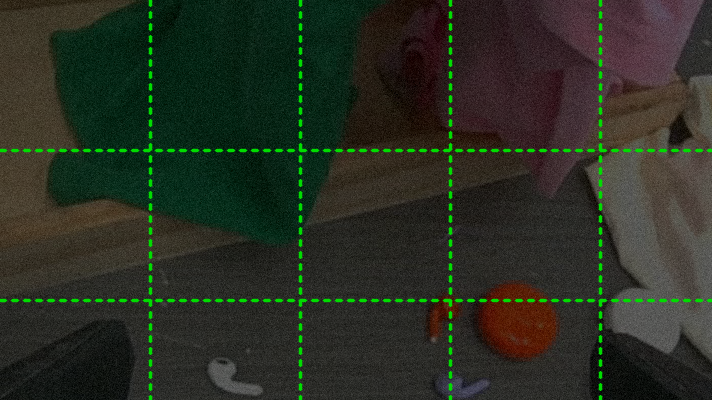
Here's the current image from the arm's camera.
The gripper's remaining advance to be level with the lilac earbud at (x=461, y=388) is 0.150 m.
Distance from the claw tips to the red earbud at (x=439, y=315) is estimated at 0.341 m.
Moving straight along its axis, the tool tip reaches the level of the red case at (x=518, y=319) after 0.191 m.
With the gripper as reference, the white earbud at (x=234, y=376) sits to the left.
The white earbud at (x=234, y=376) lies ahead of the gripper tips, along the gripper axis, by 0.144 m.
